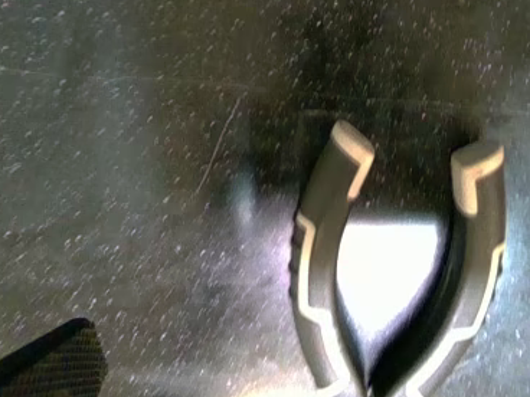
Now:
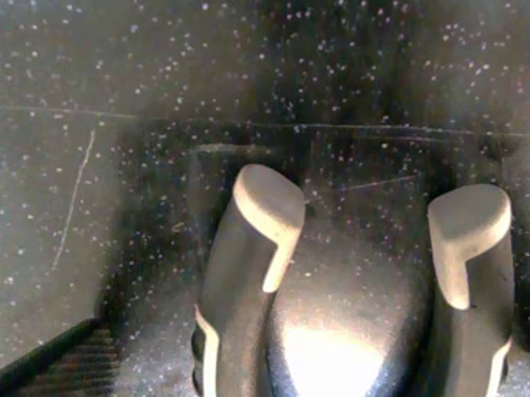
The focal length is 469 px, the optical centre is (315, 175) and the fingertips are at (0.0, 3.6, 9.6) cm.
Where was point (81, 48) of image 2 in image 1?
[239, 45]
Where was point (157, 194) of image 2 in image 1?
[274, 142]
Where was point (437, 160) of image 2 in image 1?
[457, 125]
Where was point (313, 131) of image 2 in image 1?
[378, 103]
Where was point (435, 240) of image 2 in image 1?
[455, 171]
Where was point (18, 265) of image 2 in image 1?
[174, 189]
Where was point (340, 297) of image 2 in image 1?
[389, 220]
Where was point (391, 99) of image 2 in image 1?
[429, 84]
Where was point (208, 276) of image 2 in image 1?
[309, 191]
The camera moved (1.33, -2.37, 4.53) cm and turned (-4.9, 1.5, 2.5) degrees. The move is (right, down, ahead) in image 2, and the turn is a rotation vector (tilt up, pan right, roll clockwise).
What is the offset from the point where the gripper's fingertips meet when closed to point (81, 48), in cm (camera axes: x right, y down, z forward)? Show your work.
Same point in image 1: (239, 45)
Lens distortion: small
With the camera's turn undone = (239, 45) rotated by (4.9, -1.5, -2.5) degrees = (217, 4)
Parallax in x = 217 - 81 = 136 px
Pixels from centre = 217 - 315 = -98 px
Depth = (focal length * move right - pixels from centre * move ahead) / parallax = (469 * 1.33 - (-98) * 4.53) / 136 = (623.77 - (-443.94)) / 136 = 1067.71 / 136 = 7.9 cm
Right of the camera = (x - centre x) * depth / focal length = (81 - 315) * 7.9 / 469 = -3.9 cm
Down from the camera = (y - centre y) * depth / focal length = (48 - 175) * 7.9 / 469 = -2.1 cm
Offset = (right, down, depth) - fingertips = (-3.9, -2.1, 7.9) - (0.0, 3.6, 9.6) = (-3.9, -5.7, -1.7) cm
Between the fingers? no
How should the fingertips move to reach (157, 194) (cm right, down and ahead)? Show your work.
Same point in image 1: (274, 142)
Lens distortion: small
With the camera's turn undone = (274, 142) rotated by (4.9, -1.5, -2.5) degrees = (259, 103)
Parallax in x = 259 - 157 = 102 px
Pixels from centre = 259 - 315 = -56 px
Depth = (focal length * move right - pixels from centre * move ahead) / parallax = (469 * 1.33 - (-56) * 4.53) / 102 = (623.77 - (-253.68)) / 102 = 877.45 / 102 = 8.6 cm
Right of the camera = (x - centre x) * depth / focal length = (157 - 315) * 8.6 / 469 = -2.9 cm
Down from the camera = (y - centre y) * depth / focal length = (194 - 175) * 8.6 / 469 = 0.3 cm
Offset = (right, down, depth) - fingertips = (-2.9, 0.3, 8.6) - (0.0, 3.6, 9.6) = (-2.9, -3.3, -1.0) cm
Between the fingers? no
